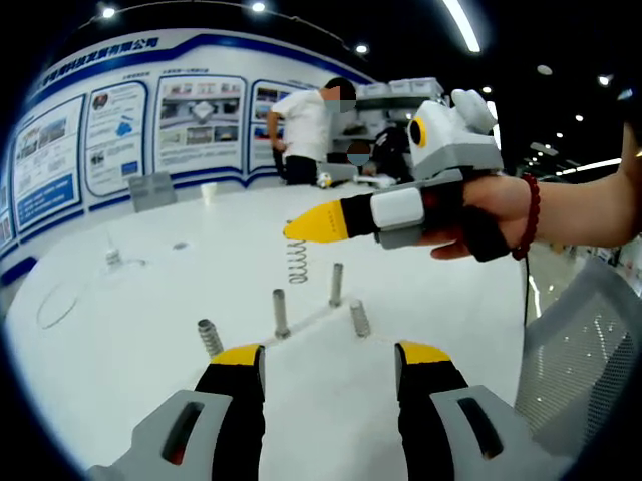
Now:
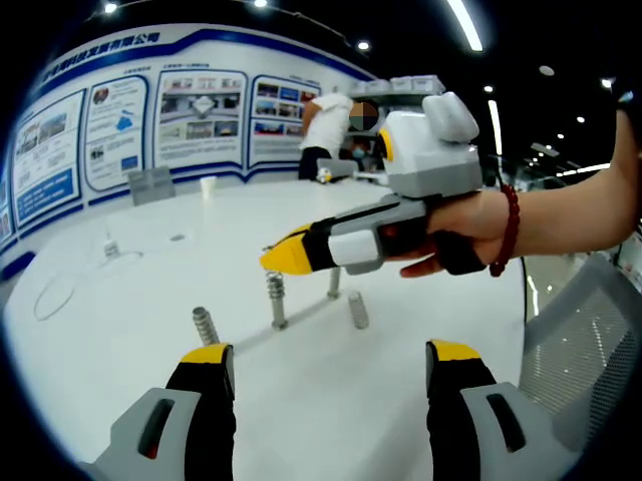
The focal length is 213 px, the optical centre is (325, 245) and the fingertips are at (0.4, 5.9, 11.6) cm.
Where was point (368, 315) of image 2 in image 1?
[370, 323]
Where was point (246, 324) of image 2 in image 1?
[250, 334]
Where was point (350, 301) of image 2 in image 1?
[352, 309]
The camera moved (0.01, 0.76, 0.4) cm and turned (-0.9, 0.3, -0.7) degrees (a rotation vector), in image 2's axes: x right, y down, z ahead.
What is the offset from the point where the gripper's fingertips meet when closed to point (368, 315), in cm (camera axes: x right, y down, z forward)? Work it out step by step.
In image 1: (370, 323)
Lens distortion: small
With the camera's turn undone = (370, 323) rotated by (0.9, -0.3, 0.7) degrees = (368, 320)
Disparity in y = 320 - 315 = 5 px, too small to triangulate
Depth ≈ 23.8 cm
Right of the camera ≈ 5.0 cm
Down from the camera ≈ 8.2 cm
Offset = (right, down, depth) - fingertips = (5.0, 8.2, 23.8) - (0.4, 5.9, 11.6) = (4.6, 2.3, 12.2) cm
Is that point where the fingertips would close? no
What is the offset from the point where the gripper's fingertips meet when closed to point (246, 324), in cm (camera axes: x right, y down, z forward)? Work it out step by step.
In image 1: (250, 334)
Lens distortion: too large to triangulate
Depth ≈ 20.8 cm
Right of the camera ≈ -8.6 cm
Down from the camera ≈ 8.5 cm
Offset = (right, down, depth) - fingertips = (-8.6, 8.5, 20.8) - (0.4, 5.9, 11.6) = (-9.0, 2.6, 9.2) cm
Is that point where the fingertips would close? no
